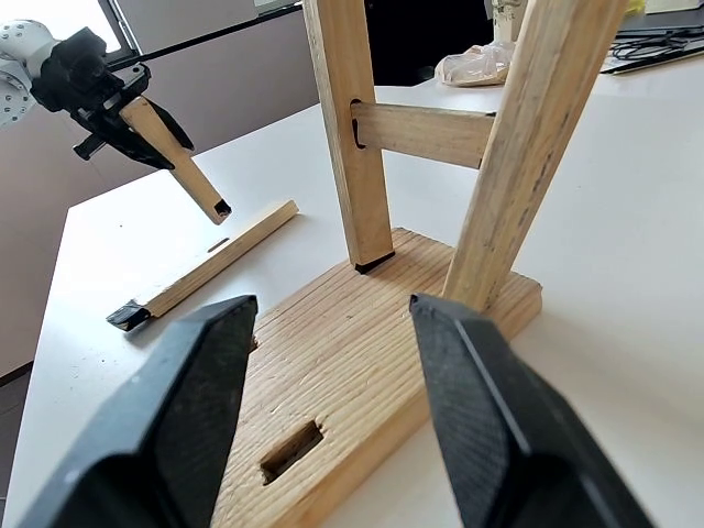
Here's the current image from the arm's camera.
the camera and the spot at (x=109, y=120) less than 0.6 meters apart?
yes
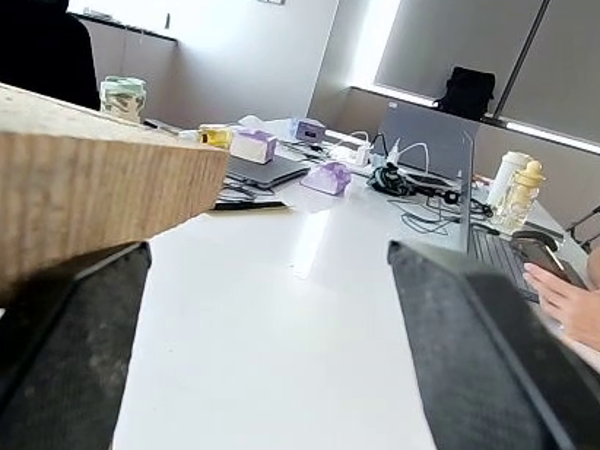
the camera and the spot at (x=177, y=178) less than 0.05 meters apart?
no
